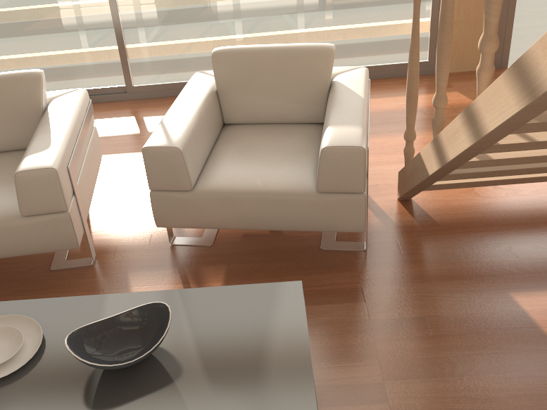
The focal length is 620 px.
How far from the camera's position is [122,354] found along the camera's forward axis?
1.86 metres

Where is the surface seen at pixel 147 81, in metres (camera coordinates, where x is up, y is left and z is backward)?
(0.88, 0.90, -4.42)

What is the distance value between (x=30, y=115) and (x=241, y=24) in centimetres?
183

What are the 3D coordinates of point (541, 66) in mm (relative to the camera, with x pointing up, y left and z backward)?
(299, -577, -1375)

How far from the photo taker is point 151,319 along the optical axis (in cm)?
191

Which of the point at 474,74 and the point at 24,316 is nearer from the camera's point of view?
the point at 24,316

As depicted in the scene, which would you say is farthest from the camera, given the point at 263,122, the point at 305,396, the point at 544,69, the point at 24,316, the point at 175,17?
the point at 175,17

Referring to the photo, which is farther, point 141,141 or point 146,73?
point 146,73

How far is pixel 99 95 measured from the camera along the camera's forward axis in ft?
14.7

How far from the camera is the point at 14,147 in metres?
2.93

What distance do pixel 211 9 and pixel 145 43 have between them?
1.70ft

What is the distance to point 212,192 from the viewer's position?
253 centimetres

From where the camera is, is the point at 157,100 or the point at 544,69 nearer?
the point at 544,69

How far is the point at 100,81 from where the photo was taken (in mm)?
4427

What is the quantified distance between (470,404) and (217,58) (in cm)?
184

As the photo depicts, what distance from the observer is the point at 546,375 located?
6.89 ft

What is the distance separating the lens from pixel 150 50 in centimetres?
430

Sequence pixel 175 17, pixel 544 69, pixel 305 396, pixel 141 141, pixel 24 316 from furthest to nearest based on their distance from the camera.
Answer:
pixel 175 17, pixel 141 141, pixel 24 316, pixel 305 396, pixel 544 69

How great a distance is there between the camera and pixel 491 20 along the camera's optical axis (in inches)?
67.8

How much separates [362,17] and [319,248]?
2108mm

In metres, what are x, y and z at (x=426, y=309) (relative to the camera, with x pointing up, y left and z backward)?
(-0.40, -0.58, -2.41)

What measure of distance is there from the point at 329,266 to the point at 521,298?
75 cm

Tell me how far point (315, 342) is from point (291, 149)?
874 millimetres
